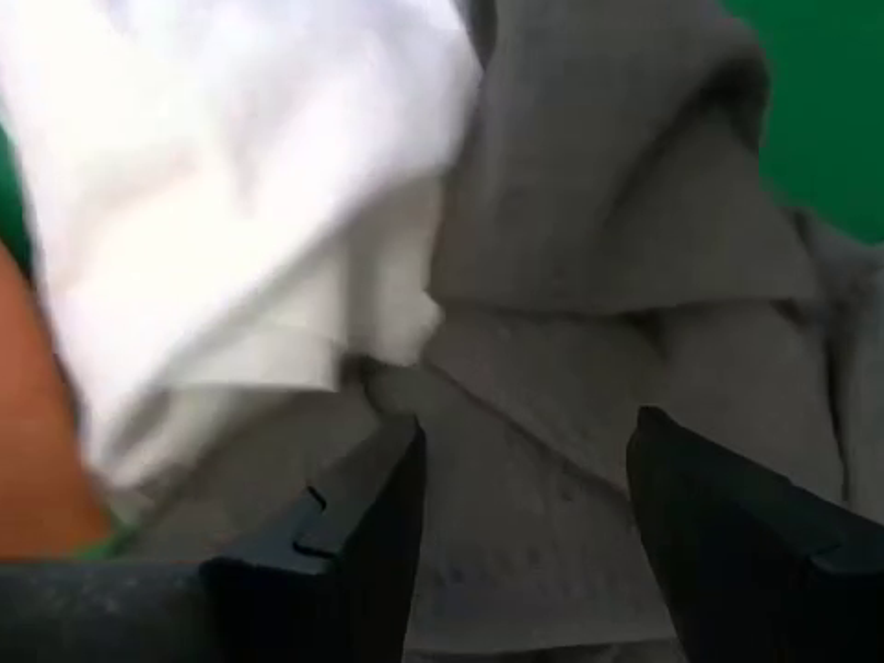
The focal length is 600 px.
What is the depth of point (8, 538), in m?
0.13
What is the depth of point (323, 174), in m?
0.12
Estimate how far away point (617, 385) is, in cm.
15.7
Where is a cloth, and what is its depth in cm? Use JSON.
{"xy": [232, 127], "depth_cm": 11.8}
